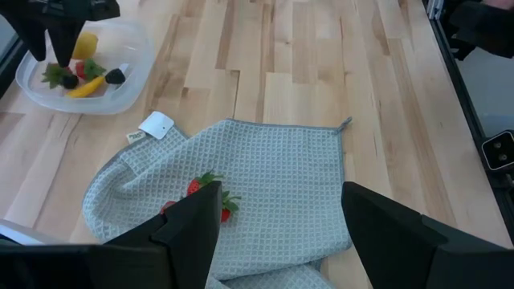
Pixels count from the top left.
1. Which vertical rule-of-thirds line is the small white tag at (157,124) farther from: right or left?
right
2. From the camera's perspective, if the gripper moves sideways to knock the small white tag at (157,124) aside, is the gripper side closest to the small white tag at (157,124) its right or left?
left
